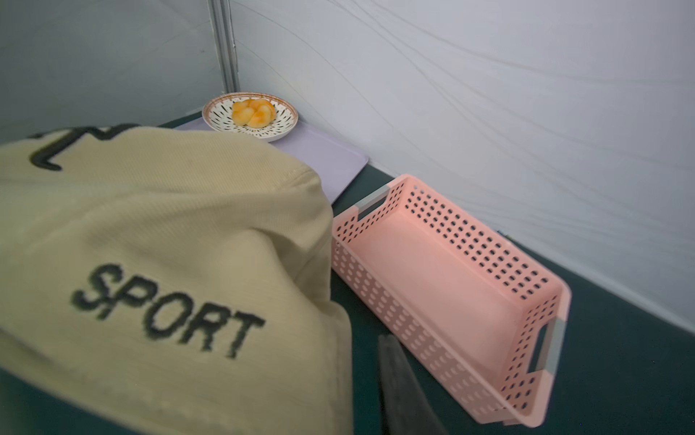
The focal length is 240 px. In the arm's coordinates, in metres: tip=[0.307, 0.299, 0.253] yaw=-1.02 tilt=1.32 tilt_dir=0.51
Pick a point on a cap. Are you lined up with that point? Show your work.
Cap: pixel (150, 245)
Going straight down, the gripper lands: below the image
Error right in the image ≈ -0.072 m
Error up in the image ≈ 0.013 m
Image right, in the arm's axes = (cos(yaw), sin(yaw)) = (cos(-1.02), sin(-1.02)) = (0.523, -0.852)
Image up, in the arm's axes = (-sin(yaw), cos(yaw)) = (0.852, 0.523)
Move = error right * image right + error up * image up = -0.072 * (0.523, -0.852) + 0.013 * (0.852, 0.523) = (-0.027, 0.068) m
Goal = tip + move = (0.307, 0.299) + (-0.027, 0.068) = (0.280, 0.367) m
Length of the move = sqrt((-0.027)^2 + 0.068^2) = 0.073 m
Lined up (within 0.02 m)? 0.073 >= 0.02, so no
